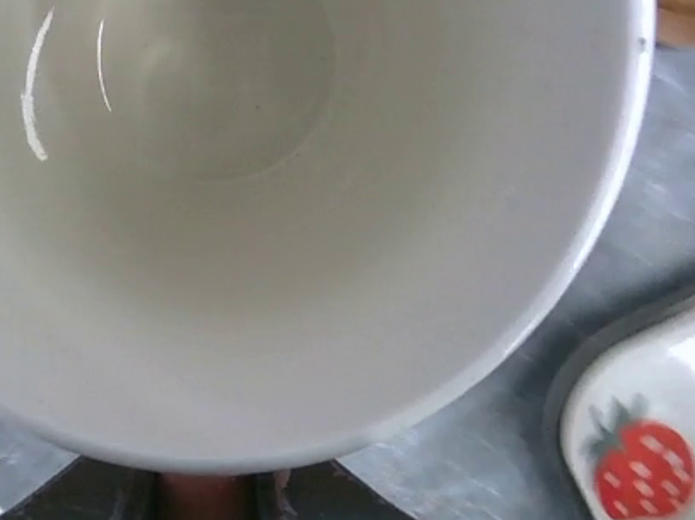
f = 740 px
The point at (x=637, y=40) sits 8 cm from the camera.
The point at (x=516, y=377) sits 32 cm from the camera.
The point at (x=508, y=198) sits 9 cm from the camera.
